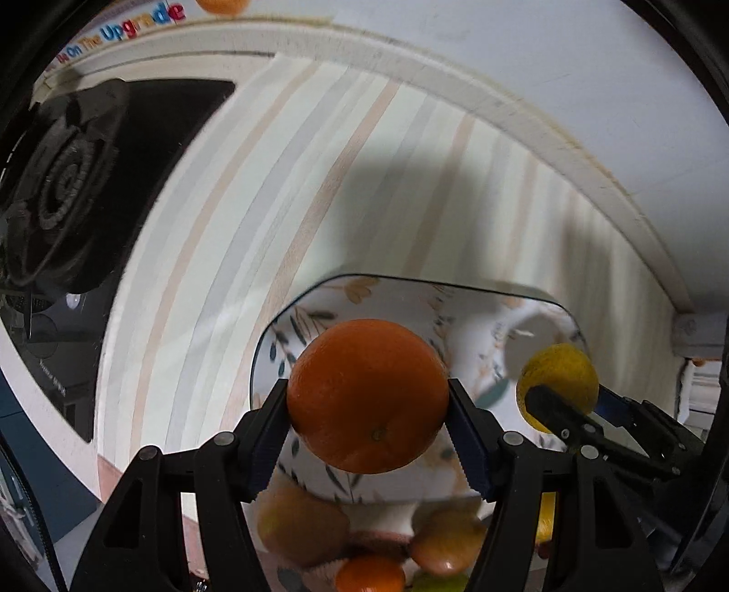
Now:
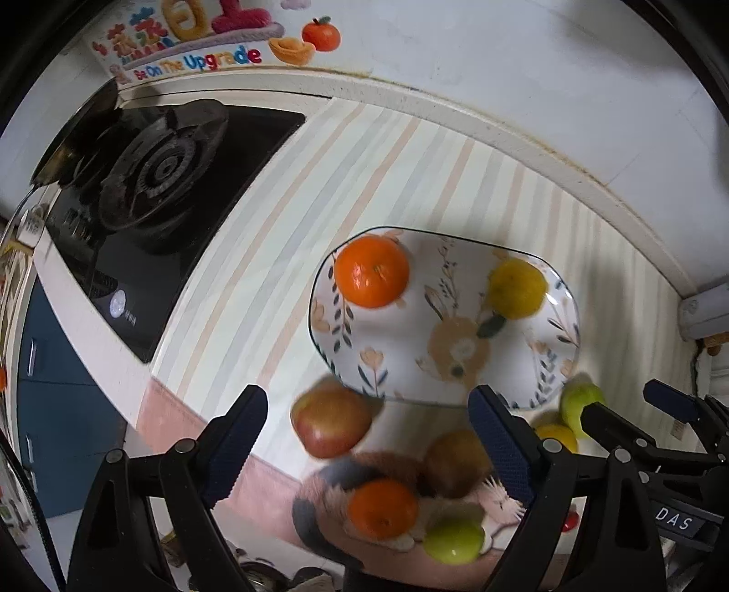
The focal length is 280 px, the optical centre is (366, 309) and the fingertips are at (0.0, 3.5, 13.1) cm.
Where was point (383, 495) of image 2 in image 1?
[369, 569]
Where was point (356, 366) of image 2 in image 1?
[323, 468]
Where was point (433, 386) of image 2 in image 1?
[419, 476]
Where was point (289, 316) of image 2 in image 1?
[228, 397]
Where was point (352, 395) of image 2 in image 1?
[322, 504]
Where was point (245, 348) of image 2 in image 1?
[185, 432]
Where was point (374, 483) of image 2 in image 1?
[359, 559]
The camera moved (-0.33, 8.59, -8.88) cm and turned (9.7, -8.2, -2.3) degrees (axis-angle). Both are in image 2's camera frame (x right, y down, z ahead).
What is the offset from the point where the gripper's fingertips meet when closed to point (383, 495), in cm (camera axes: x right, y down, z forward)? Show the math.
Match in image 1: (369, 569)
Lens distortion: too large to triangulate
Depth by eye ≈ 19.8 cm
Right of the camera ≈ 1.5 cm
Down from the camera ≈ 15.7 cm
From the fingertips = (right, down, depth) − fingertips = (1.5, 15.7, 19.8) − (0.0, 3.5, 13.1) = (1.5, 12.2, 6.7) cm
Between the fingers? no
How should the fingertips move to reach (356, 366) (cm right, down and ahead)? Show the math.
Match in image 1: (323, 468)
Lens distortion: too large to triangulate
Depth by eye ≈ 24.4 cm
Right of the camera = (x − centre x) × depth / focal length = (356 − 366) × 24.4 / 280 = -0.9 cm
Down from the camera = (y − centre y) × depth / focal length = (366 − 309) × 24.4 / 280 = 5.0 cm
From the fingertips = (right, down, depth) − fingertips = (-0.9, 5.0, 24.4) − (0.0, 3.5, 13.1) = (-0.9, 1.5, 11.3) cm
Between the fingers? no
